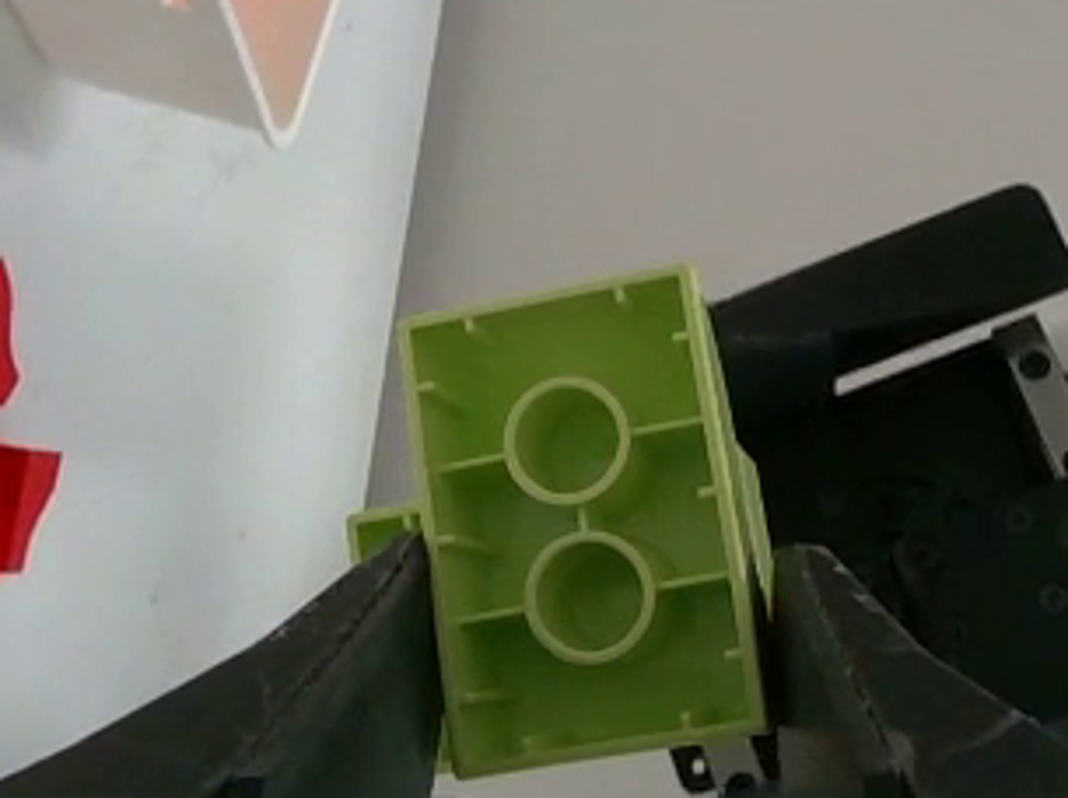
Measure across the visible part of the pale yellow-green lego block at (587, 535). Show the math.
Real size ~ 4.8 cm
Endpoints: (547, 295), (623, 751)
Apparent size = sqrt((623 - 547)**2 + (751 - 295)**2) = 462 px
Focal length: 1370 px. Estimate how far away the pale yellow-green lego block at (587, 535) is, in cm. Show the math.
Depth = focal length * real size / apparent size = 1370 * 4.8 / 462 = 14.2 cm
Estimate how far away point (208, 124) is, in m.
0.46
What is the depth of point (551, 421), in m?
0.14
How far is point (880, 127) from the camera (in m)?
0.82
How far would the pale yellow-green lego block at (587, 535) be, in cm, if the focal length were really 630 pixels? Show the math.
Depth = focal length * real size / apparent size = 630 * 4.8 / 462 = 6.5 cm
